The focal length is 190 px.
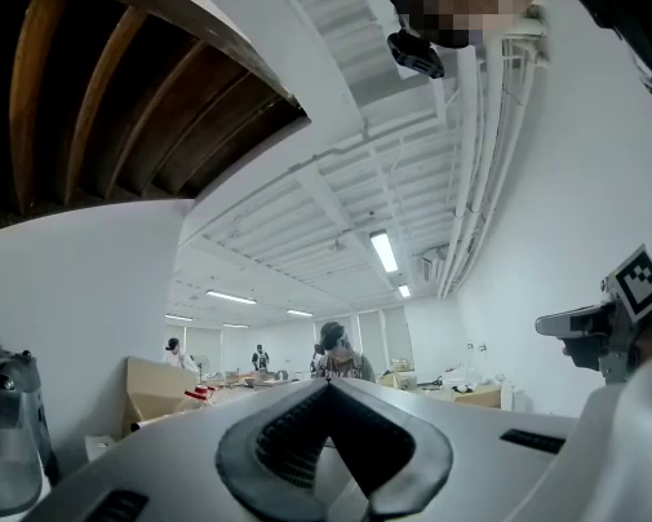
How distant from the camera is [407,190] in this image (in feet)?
6.20

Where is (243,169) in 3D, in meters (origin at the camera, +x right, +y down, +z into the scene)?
(-0.567, -0.640, 1.251)

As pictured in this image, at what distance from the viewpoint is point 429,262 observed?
3.09m

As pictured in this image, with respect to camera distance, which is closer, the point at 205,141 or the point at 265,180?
the point at 205,141

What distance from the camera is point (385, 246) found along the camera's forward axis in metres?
2.18

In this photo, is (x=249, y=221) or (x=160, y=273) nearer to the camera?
(x=160, y=273)

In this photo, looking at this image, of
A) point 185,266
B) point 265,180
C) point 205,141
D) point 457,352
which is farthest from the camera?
point 457,352

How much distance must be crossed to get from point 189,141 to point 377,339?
5316 mm

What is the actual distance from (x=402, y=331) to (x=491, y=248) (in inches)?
131.99

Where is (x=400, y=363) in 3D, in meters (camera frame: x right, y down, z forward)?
(1.996, 2.687, 4.529)

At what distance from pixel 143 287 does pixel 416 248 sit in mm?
3446

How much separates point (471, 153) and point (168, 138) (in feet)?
5.92

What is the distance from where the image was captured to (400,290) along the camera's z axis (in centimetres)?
425.4

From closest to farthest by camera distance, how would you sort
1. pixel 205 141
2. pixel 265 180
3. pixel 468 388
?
1. pixel 205 141
2. pixel 265 180
3. pixel 468 388

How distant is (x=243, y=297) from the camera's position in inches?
154.84

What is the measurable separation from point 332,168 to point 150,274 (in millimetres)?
1666

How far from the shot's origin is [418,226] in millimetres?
2512

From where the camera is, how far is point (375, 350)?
4.81m

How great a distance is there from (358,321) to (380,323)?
61.7 centimetres

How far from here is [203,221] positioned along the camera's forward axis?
1656 millimetres

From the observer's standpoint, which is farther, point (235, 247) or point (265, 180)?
point (235, 247)

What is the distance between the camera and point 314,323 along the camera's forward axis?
15.898ft

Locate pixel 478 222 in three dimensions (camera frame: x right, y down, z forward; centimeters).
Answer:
(185.0, -50.5, 203.1)
